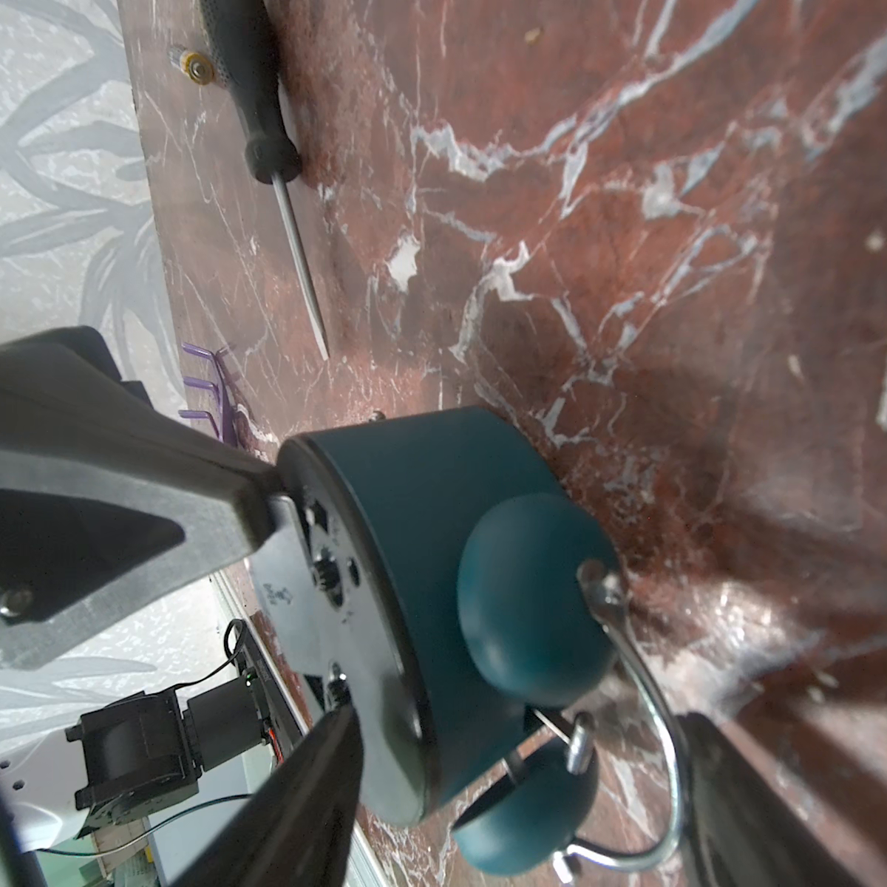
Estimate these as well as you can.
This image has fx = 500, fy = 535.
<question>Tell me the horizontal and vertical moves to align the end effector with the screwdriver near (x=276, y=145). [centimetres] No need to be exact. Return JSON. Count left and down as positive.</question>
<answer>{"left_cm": 10, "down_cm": -10}</answer>
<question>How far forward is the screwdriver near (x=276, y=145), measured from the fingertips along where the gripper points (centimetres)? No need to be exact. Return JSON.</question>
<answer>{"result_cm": 17}</answer>
